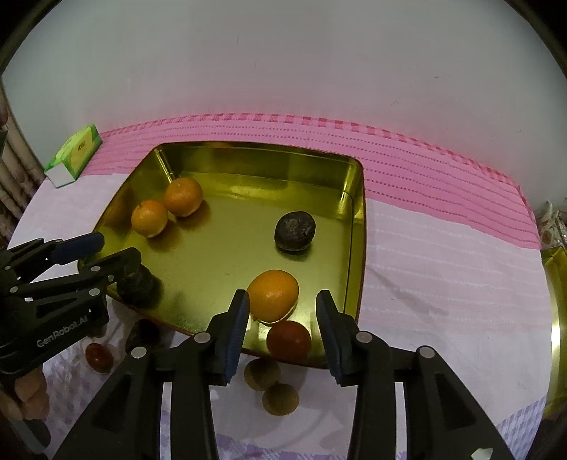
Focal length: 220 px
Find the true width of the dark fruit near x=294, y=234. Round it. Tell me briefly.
The real width of the dark fruit near x=294, y=234 is roughly 3 cm.
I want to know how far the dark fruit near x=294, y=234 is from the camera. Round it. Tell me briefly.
The dark fruit near x=294, y=234 sits 18 cm from the camera.
